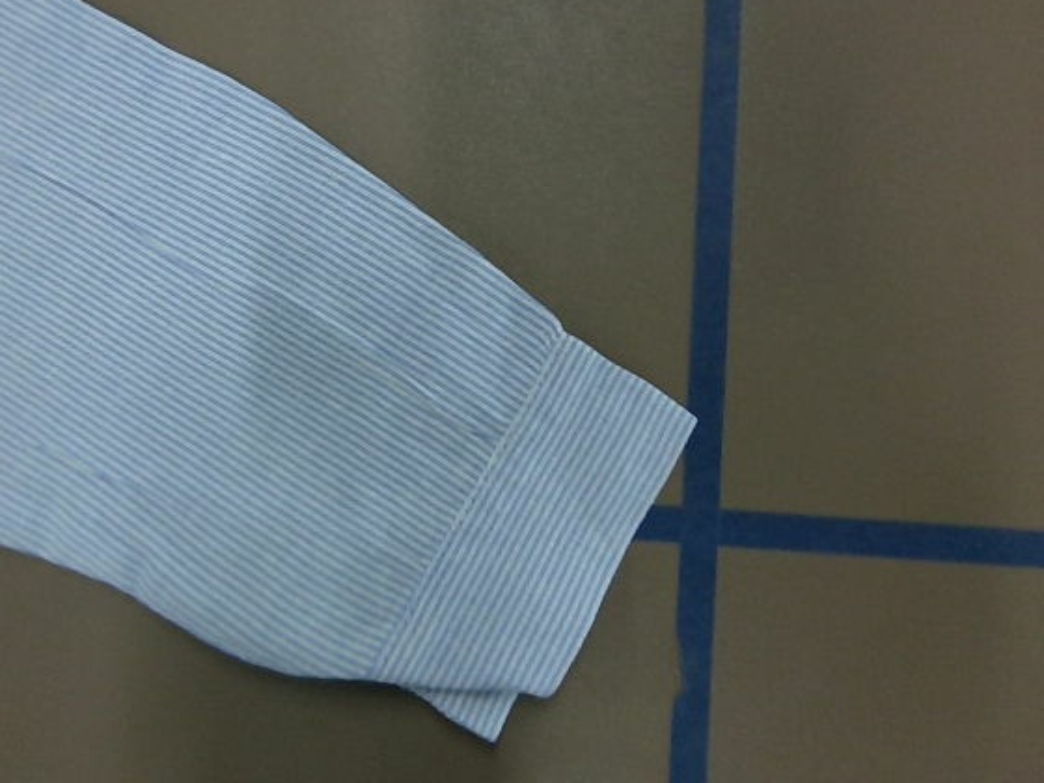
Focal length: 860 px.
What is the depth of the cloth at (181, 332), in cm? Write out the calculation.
Real size ≈ 14.2 cm
Edge pixels: (61, 564), (293, 118)
Apparent size = sqrt((293 - 61)^2 + (564 - 118)^2) = 503 px
Distance from the camera = focal length * real size / apparent size = 860 * 14.2 / 503 = 24.3 cm
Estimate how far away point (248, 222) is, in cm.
24.3
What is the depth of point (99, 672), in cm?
24.3
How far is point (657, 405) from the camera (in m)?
0.235
